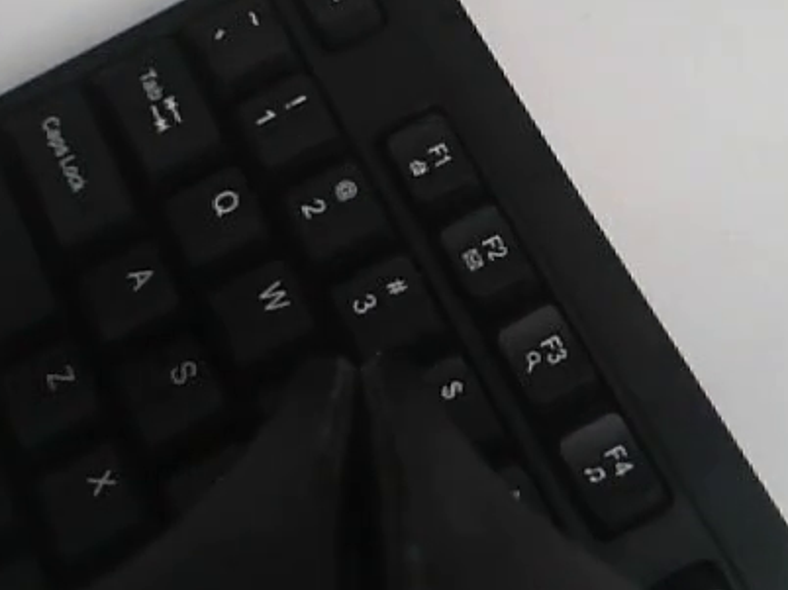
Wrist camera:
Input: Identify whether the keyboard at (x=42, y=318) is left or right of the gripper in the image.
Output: left
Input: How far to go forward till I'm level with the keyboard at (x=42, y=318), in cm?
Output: 4.8
